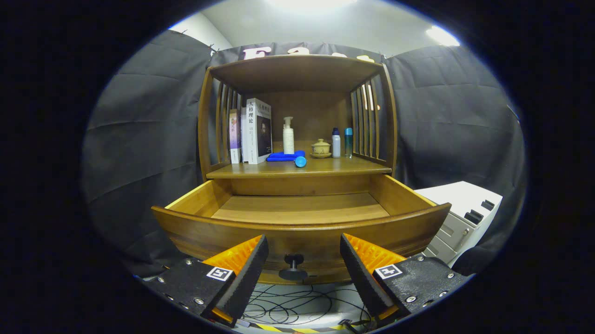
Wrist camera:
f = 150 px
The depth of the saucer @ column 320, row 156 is 59.1 cm.
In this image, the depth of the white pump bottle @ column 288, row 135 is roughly 58.7 cm.
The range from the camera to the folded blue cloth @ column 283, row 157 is 56.8 cm.
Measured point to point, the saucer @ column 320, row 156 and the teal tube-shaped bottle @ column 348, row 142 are 14.7 cm apart.
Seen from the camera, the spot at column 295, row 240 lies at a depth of 15.7 cm.
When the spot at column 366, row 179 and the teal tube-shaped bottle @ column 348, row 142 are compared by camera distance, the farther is the teal tube-shaped bottle @ column 348, row 142.
